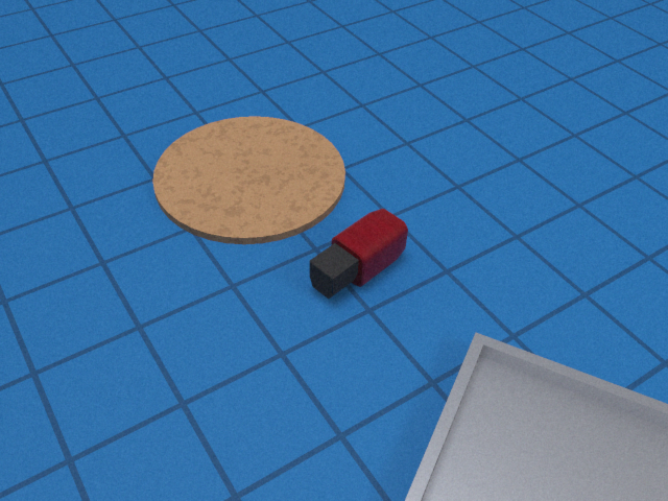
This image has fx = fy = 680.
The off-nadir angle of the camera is 45°.
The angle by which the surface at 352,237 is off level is 0°.
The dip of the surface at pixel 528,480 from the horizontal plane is 0°.
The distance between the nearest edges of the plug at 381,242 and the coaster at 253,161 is 0.022 meters.
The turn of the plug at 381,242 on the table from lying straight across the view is 45°.
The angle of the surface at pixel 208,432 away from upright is 90°.
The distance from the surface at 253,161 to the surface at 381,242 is 0.091 meters.
